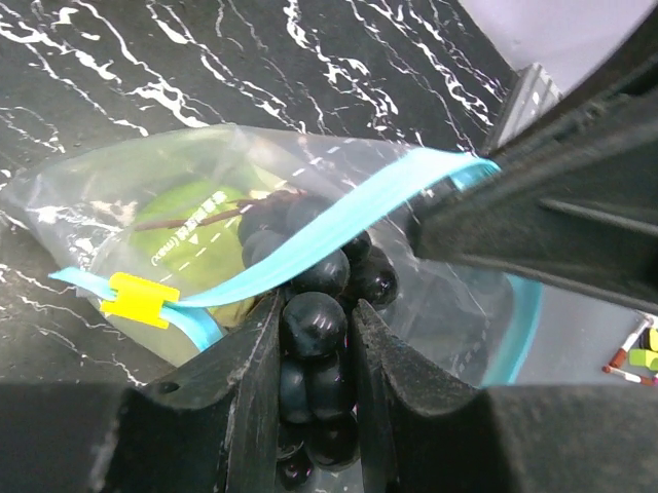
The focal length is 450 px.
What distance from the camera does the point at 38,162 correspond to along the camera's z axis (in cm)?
30.0

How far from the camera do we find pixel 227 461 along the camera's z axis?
6.3 cm

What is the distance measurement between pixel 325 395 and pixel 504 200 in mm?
71

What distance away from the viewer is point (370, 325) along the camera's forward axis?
0.114 meters

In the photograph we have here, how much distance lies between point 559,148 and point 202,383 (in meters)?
0.104

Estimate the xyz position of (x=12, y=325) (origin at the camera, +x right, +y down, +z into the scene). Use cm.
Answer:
(-20.3, 5.0, 28.0)

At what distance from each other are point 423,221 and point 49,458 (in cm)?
10.9

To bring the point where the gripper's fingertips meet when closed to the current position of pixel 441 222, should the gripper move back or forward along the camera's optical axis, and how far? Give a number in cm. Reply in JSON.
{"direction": "back", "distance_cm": 2.6}

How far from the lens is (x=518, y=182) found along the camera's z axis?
0.381 feet

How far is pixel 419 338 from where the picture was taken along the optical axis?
0.171 m

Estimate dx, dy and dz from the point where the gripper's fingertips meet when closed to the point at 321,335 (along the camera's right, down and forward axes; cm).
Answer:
(0.1, 0.4, -2.8)

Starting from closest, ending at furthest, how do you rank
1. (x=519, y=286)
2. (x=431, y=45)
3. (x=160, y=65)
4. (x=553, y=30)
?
(x=519, y=286), (x=160, y=65), (x=431, y=45), (x=553, y=30)

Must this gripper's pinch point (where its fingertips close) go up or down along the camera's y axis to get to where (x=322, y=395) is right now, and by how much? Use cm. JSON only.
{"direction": "down", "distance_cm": 2.1}

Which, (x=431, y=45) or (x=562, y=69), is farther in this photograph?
(x=562, y=69)

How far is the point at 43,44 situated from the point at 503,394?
0.385m

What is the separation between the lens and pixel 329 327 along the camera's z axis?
122mm

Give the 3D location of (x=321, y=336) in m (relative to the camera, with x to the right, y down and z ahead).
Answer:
(-0.002, 0.024, 0.121)

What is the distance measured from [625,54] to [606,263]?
5.9cm

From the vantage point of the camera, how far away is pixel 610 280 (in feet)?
0.433

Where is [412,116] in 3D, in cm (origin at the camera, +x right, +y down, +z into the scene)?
(9.6, -14.8, 50.8)

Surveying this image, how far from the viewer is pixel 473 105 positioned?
0.574 meters

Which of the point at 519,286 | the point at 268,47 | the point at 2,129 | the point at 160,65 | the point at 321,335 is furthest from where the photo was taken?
the point at 268,47

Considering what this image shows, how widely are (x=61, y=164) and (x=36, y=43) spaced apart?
0.302 feet

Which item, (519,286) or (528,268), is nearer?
(528,268)

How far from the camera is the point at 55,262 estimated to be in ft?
0.974

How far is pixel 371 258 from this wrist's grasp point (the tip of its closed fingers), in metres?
0.024

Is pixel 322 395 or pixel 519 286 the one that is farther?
pixel 519 286
